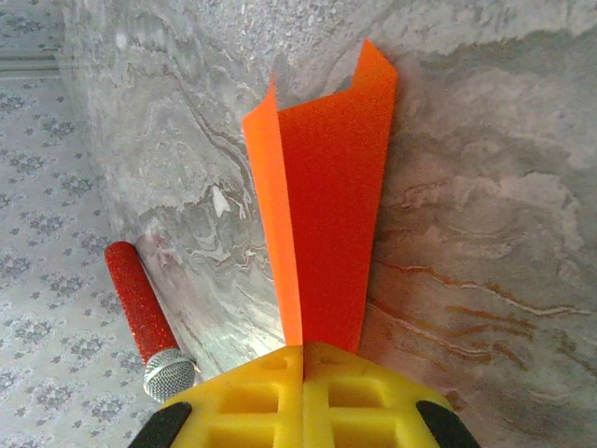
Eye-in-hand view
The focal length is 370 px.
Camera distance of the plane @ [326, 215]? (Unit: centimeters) 10.5 centimeters.
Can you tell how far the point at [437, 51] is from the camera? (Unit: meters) 0.082 meters.
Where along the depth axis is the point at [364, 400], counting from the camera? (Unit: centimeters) 7.2 centimeters.
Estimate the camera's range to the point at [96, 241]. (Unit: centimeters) 67.9 centimeters.
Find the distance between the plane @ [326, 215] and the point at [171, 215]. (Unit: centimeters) 23.0 centimeters.
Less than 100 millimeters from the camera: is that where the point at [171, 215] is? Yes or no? No.
